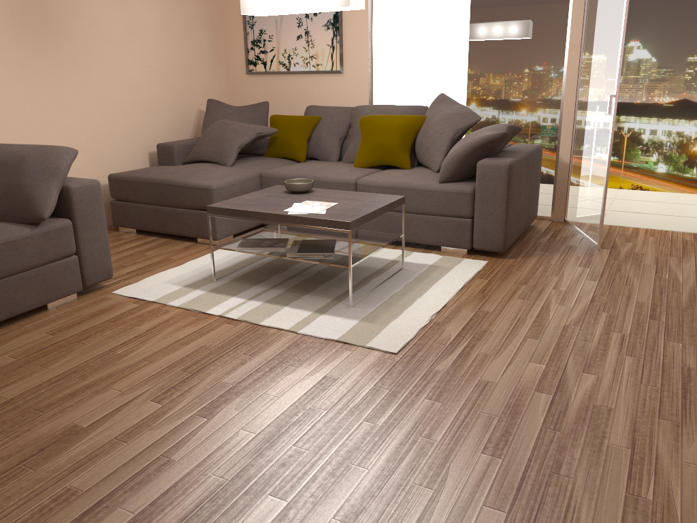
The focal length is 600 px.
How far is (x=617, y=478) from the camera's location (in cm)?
219

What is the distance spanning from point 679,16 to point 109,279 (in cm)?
830

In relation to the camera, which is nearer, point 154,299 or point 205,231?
point 154,299

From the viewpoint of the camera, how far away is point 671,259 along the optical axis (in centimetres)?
464

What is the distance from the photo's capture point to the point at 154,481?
87.3 inches

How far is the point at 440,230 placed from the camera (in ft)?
16.0

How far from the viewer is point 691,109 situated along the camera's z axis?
28.0ft

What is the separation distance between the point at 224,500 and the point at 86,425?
0.84m

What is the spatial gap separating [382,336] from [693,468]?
160 centimetres

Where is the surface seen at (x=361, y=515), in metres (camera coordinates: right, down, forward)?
(0.04, 0.85, 2.03)

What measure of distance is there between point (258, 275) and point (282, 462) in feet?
7.37

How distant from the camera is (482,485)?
2165 mm

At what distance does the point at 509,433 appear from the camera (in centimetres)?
247

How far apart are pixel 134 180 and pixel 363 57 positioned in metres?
2.66

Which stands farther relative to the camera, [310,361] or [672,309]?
[672,309]

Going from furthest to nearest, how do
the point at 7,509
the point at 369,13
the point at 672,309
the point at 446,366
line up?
the point at 369,13
the point at 672,309
the point at 446,366
the point at 7,509

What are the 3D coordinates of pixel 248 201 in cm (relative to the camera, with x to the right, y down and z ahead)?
(-70, -42, 422)

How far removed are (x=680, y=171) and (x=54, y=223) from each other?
8.45 m

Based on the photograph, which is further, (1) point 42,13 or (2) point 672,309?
(1) point 42,13

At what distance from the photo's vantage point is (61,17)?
17.1ft

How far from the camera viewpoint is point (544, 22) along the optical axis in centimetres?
546

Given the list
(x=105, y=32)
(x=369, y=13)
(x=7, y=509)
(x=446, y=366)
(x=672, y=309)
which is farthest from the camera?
(x=369, y=13)

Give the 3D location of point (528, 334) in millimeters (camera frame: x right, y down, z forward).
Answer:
(1008, 410, 3380)
